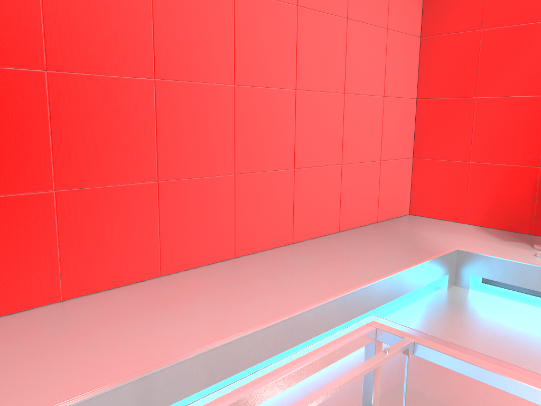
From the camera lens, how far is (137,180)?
2277 millimetres

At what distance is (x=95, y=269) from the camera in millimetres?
2189

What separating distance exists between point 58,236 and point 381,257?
70.5 inches

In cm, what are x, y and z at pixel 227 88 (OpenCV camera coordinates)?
(-23, -63, 258)

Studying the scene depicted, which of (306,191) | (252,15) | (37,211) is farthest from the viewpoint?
(306,191)

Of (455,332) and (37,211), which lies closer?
(37,211)

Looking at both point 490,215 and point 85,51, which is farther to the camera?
point 490,215

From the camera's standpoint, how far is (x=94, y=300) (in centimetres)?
212

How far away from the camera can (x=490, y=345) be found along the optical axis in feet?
7.43

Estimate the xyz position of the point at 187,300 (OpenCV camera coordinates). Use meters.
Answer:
(-0.38, 0.44, 2.13)

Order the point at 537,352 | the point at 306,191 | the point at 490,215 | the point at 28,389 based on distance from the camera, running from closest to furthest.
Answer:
the point at 28,389, the point at 537,352, the point at 306,191, the point at 490,215

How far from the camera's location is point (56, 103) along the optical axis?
1972mm

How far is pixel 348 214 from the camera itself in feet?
11.5

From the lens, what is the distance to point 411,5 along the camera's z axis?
3.74 m

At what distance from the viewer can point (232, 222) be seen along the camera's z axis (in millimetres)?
2732

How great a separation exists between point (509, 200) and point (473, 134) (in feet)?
1.91

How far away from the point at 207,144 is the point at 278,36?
32.1 inches

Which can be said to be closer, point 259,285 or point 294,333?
point 294,333

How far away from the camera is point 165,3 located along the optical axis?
225cm

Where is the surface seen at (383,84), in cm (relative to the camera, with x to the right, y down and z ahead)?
(87, -91, 361)

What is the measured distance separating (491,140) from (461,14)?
3.32 feet

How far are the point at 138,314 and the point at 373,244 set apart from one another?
5.62ft

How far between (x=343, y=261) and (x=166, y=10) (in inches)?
64.8
